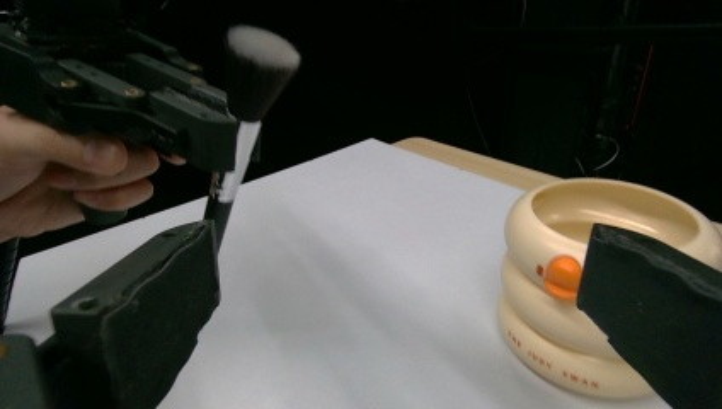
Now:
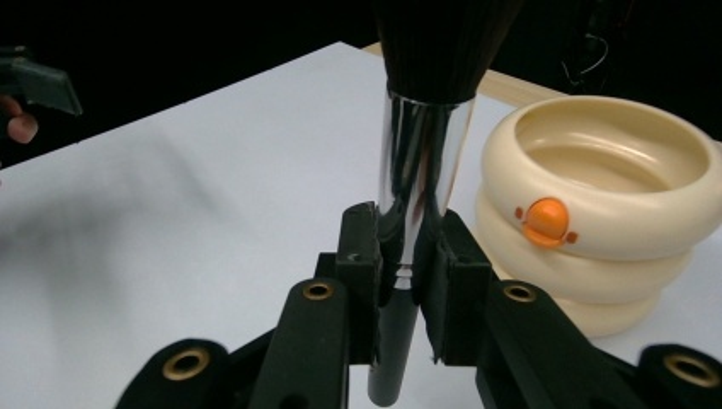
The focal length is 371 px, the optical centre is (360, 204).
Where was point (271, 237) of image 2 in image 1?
[314, 302]
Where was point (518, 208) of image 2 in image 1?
[539, 266]
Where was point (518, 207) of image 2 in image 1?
[539, 265]
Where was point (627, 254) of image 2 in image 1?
hidden
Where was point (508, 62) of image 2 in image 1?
[525, 157]
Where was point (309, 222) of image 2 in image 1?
[348, 289]
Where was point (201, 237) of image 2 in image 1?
[250, 300]
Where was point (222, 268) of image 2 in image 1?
[269, 328]
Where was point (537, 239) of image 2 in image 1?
[558, 293]
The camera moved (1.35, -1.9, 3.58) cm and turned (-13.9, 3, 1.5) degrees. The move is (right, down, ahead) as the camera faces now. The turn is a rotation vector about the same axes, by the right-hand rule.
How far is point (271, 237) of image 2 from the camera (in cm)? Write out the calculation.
Match in image 1: (314, 302)
Lens distortion: small
Without the rotation = (314, 302) rotated by (13.9, -3, -1.5) degrees = (297, 212)
Parallax in x = 297 - 271 = 26 px
Pixels from centre = 297 - 360 = -63 px
Depth = (focal length · move right - pixels from centre · move ahead) / parallax = (371 · 1.35 - (-63) · 3.58) / 26 = (500.85 - (-225.54)) / 26 = 726.39 / 26 = 27.9 cm
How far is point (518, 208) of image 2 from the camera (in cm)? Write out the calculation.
Match in image 1: (539, 266)
Lens distortion: small
Without the rotation = (539, 266) rotated by (13.9, -3, -1.5) degrees = (514, 171)
Parallax in y = 171 - 208 = -37 px
Pixels from centre = 171 - 204 = -33 px
Depth = (focal length · move down - pixels from centre · move ahead) / parallax = (371 · (-1.9) - (-33) · 3.58) / (-37) = (-704.9 - (-118.14)) / (-37) = -586.76 / (-37) = 15.9 cm
